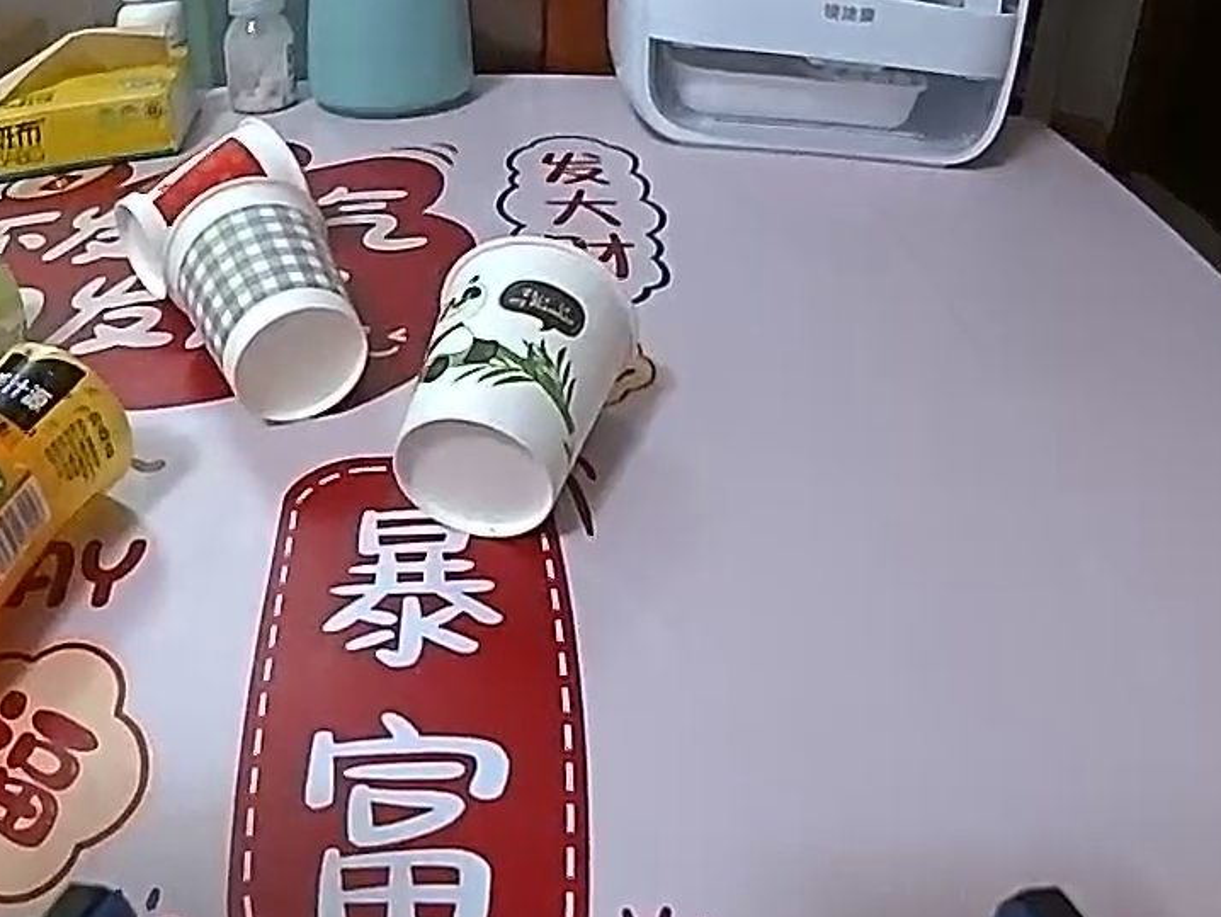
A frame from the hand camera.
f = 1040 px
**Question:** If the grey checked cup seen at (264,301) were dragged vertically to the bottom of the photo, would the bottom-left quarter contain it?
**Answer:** yes

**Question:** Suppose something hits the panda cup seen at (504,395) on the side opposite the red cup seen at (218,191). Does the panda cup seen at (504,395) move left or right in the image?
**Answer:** left

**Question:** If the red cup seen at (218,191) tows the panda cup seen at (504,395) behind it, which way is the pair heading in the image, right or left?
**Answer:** left

